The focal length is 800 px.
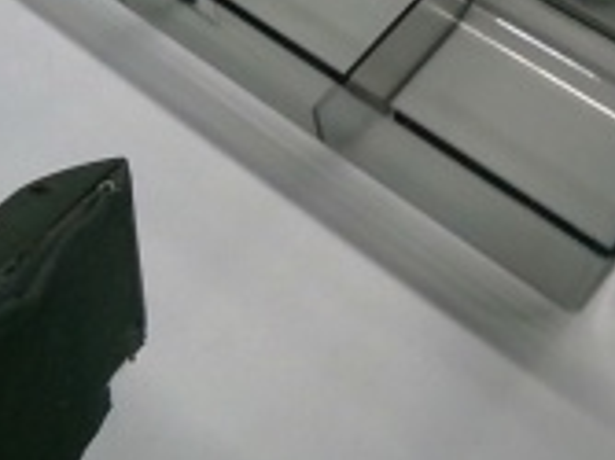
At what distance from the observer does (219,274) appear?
172mm

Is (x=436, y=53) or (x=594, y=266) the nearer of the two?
(x=594, y=266)

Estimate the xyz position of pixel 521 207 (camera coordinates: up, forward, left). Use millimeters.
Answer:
(3, 122, -33)

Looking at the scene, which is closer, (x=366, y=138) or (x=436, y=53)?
(x=366, y=138)

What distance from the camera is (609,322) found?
158 mm

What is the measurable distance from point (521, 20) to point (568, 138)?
32 mm

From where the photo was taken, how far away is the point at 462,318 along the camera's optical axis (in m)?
0.16

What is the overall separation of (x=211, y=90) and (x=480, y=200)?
3.14 inches

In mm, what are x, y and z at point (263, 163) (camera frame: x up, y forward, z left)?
(15, 181, 9)

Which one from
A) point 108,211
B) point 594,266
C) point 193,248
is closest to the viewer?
point 108,211

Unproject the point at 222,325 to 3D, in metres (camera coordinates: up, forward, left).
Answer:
(-0.019, 0.168, 0.016)

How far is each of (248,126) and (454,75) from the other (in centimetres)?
4.9

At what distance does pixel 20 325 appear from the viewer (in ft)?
0.24

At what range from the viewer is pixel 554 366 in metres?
0.16

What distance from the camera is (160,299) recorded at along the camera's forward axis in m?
0.17

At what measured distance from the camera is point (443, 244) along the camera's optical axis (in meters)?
0.17

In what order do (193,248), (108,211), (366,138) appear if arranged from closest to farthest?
(108,211), (366,138), (193,248)

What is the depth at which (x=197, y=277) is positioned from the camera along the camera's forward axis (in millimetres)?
172

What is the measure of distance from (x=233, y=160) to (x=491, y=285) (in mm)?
63

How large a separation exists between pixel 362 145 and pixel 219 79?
1.94 inches

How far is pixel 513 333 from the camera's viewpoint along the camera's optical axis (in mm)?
160

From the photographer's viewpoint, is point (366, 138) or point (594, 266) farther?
point (366, 138)

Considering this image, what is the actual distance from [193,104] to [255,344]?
5.9cm
